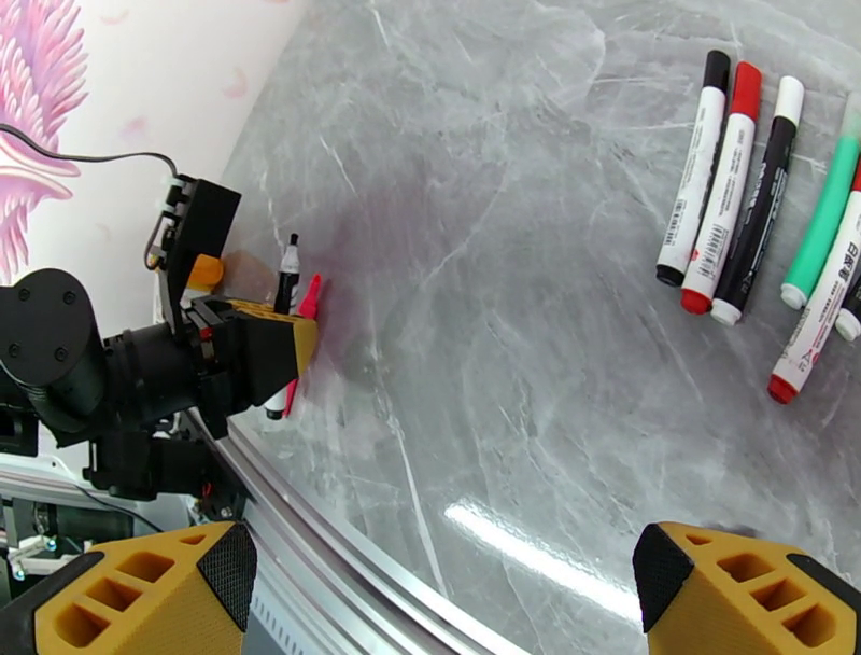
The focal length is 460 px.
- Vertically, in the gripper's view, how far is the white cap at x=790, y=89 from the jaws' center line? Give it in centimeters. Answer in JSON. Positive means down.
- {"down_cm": -12.6}
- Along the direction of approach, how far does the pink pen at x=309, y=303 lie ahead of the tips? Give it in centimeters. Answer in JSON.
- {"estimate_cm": 27.3}
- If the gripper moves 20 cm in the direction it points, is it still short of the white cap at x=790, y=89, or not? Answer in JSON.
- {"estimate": false}
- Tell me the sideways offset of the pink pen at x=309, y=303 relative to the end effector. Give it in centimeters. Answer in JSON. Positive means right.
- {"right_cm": -11.1}
